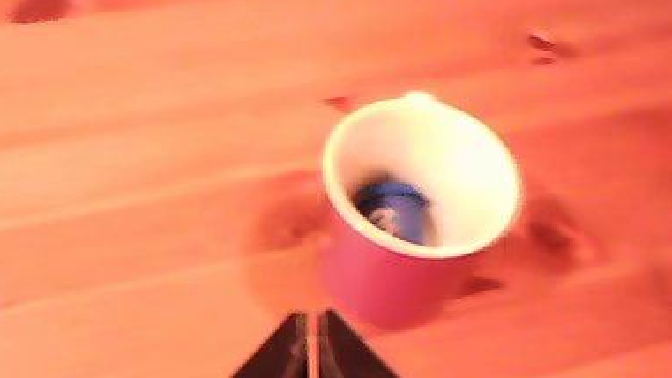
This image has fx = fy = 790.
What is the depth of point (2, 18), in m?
0.489
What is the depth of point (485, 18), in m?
0.537
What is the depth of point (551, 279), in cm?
41.1
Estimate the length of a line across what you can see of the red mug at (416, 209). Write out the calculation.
Physical span: about 7.8 cm
Endpoints: (332, 209), (519, 209)
Apparent span = 519 - 332 = 187 px
